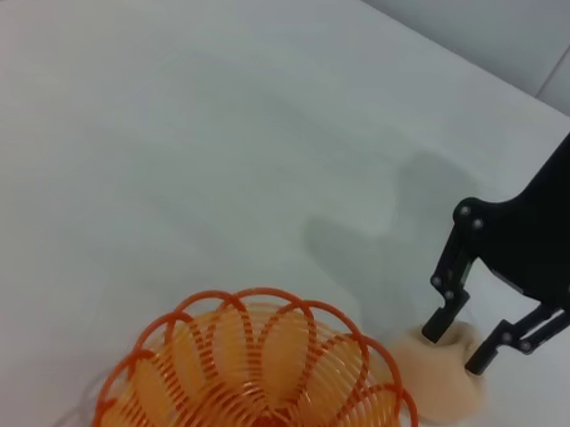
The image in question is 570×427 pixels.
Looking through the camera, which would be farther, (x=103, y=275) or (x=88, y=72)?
(x=88, y=72)

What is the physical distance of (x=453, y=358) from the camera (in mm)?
415

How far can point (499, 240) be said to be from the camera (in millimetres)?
377

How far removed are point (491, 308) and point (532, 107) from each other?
383mm

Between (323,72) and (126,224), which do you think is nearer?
(126,224)

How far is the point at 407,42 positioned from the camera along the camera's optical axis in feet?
2.781

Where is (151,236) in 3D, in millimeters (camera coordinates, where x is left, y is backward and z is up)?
(78, -445, -14)

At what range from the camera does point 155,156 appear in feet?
1.661

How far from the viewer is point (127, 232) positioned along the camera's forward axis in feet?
1.441

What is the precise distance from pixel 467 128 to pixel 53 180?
0.424 metres

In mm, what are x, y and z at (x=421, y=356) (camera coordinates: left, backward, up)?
(-74, -417, -78)

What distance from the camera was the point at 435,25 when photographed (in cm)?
87.9

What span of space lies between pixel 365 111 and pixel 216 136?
0.579 ft

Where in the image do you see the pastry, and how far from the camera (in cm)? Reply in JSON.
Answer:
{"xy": [440, 392], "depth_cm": 41.3}

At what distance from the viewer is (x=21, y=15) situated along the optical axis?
0.574 metres

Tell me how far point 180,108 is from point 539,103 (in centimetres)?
46.1

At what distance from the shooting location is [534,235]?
1.217ft

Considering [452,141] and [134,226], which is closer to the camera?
[134,226]
